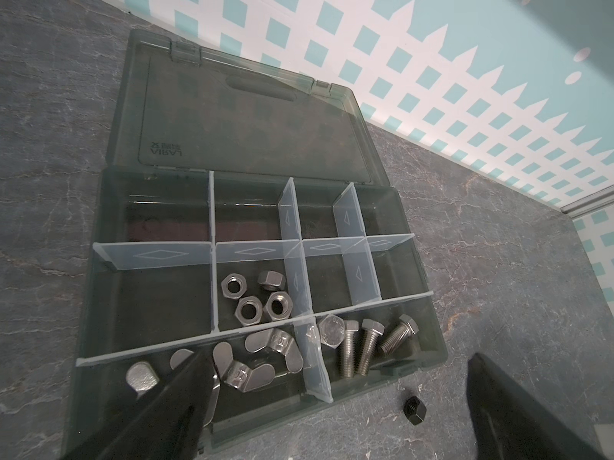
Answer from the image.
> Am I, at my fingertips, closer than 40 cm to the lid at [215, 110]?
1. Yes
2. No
1. Yes
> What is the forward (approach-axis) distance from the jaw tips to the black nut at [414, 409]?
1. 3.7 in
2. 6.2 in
1. 3.7 in
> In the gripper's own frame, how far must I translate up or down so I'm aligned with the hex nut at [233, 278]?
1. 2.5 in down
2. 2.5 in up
1. 2.5 in down
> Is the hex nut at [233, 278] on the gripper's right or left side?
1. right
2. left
2. left
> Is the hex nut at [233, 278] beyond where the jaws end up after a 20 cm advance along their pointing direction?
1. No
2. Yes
1. No
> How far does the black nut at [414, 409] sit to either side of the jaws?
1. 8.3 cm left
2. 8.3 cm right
2. 8.3 cm right
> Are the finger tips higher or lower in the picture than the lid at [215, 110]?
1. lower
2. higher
1. lower
